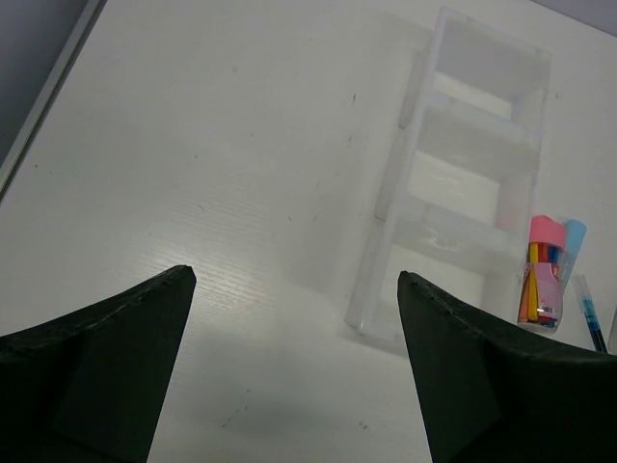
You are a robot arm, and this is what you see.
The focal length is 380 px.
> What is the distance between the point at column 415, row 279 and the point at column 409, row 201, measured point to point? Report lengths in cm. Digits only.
22.7
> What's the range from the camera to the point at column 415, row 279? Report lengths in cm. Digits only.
12.9
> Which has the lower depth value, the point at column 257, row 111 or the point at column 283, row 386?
point at column 283, row 386
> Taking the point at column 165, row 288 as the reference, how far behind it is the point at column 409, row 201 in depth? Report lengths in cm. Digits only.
22.2
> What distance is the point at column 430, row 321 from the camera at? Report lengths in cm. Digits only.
10.9
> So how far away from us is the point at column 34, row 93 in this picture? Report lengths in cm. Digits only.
38.7
